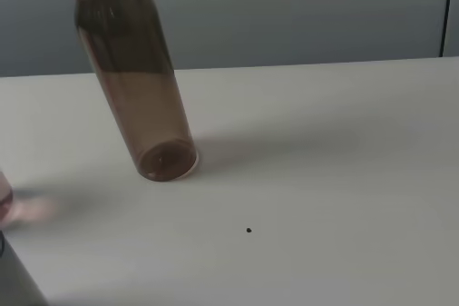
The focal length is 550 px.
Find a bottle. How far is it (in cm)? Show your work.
Location: (137, 83)
Opposite edges: (104, 94), (174, 74)
Size in pixels = sqrt((174 - 104)^2 + (94 - 74)^2) = 73 px
True size: about 6.2 cm
Depth = focal length * true size / size in pixels = 550 * 6.2 / 73 = 46.7 cm
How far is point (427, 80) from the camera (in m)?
0.643
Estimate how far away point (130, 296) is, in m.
0.453
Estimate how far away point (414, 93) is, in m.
0.625
